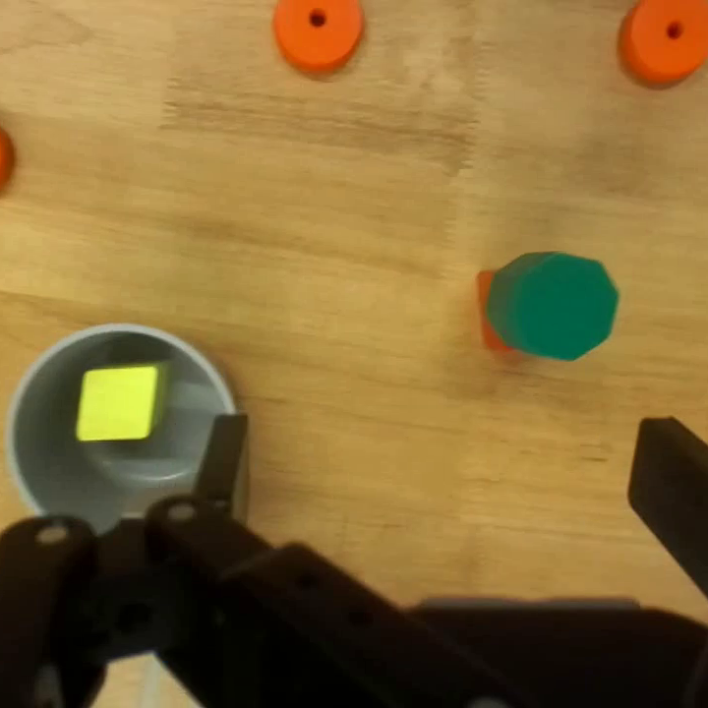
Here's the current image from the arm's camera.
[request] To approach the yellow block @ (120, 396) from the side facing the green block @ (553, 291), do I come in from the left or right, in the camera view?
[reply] Right.
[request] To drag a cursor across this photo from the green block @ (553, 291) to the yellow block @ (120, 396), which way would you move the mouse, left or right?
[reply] Left.
